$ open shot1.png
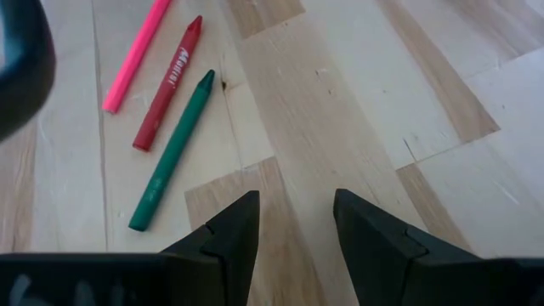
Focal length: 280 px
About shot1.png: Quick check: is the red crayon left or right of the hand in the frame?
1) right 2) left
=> 2
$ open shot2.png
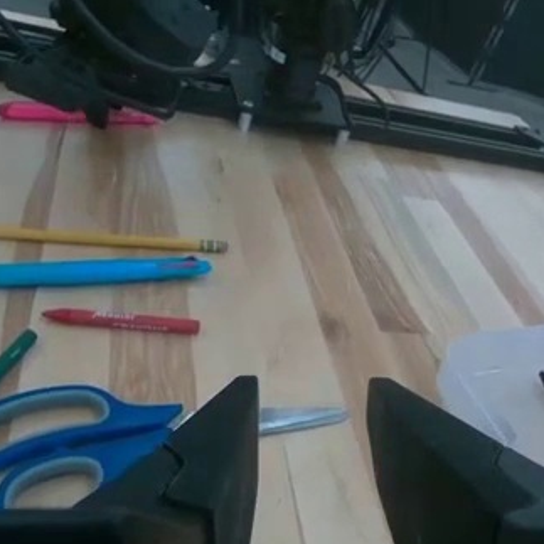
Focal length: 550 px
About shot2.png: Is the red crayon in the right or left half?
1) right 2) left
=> 2
